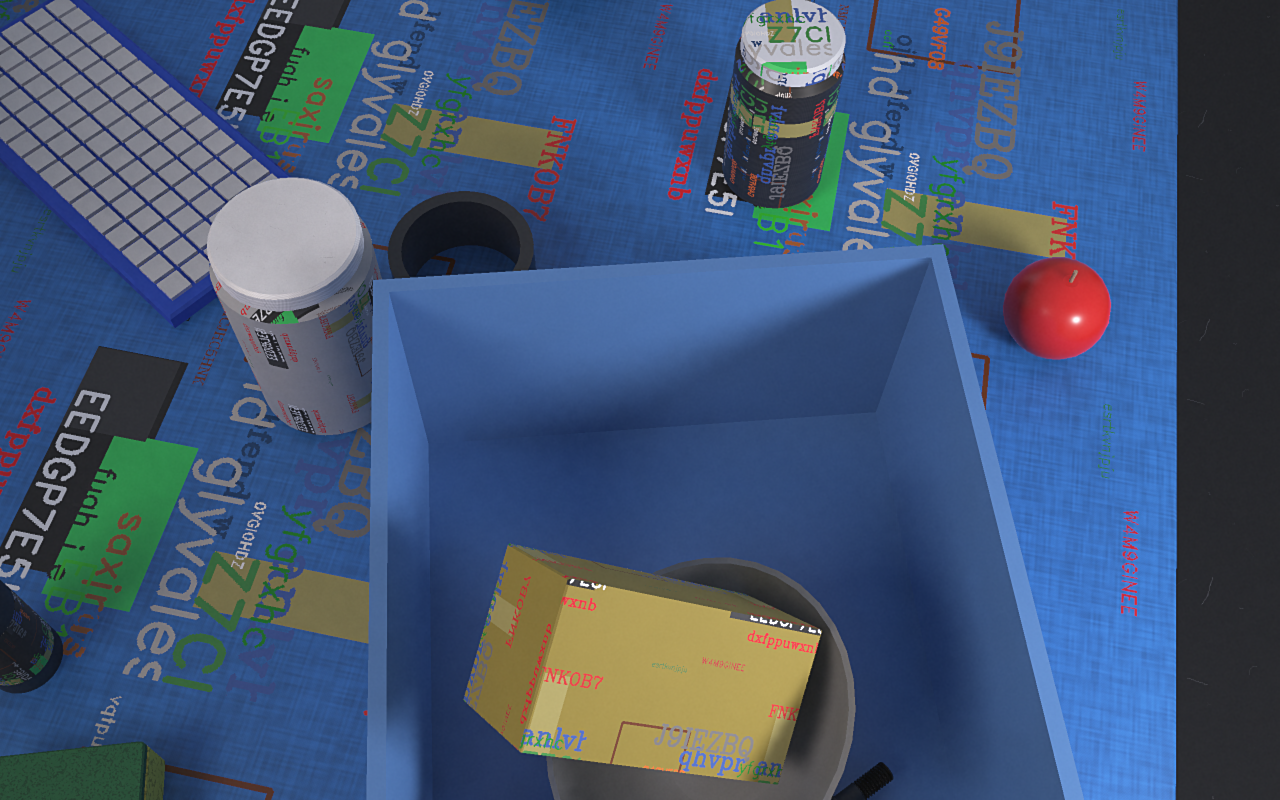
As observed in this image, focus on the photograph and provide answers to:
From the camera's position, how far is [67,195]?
89.0 centimetres

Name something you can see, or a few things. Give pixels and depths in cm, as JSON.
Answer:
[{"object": "jar", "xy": [783, 102], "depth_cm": 81.8}, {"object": "bolt", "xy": [866, 784], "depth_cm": 70.2}]

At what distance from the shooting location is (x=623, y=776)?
63.9cm

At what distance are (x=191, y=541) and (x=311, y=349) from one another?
5.98 inches

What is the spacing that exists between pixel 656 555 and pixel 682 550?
0.63 inches

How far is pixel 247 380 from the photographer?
2.756 ft

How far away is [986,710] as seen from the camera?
64.8 centimetres

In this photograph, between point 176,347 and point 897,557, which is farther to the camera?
point 176,347

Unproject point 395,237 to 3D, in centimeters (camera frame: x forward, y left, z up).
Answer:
(83.9, 15.7, 10.4)

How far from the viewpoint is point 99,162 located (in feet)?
2.969

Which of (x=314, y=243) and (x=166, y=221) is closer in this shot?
(x=314, y=243)

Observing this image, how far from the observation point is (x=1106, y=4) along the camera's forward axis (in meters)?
1.023

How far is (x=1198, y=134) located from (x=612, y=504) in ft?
4.414

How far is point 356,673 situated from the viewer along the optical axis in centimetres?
74.5

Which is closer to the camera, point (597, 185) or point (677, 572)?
point (677, 572)

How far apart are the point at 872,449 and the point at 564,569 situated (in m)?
0.332

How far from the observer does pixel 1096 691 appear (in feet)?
2.454

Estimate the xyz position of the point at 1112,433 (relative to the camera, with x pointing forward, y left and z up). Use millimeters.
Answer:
(832, -301, -21)
